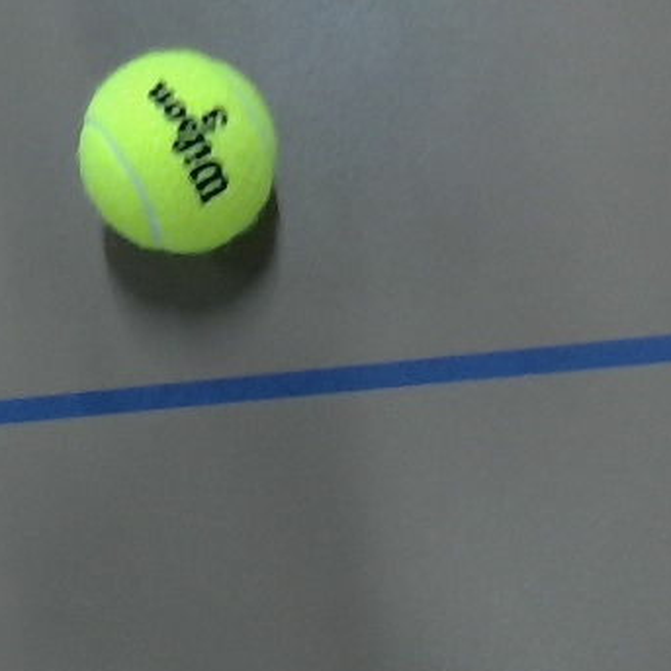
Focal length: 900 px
What width must the gripper clear to close on the yellow-green tennis ball at (178,135)?
(A) 11.4 cm
(B) 6.9 cm
B
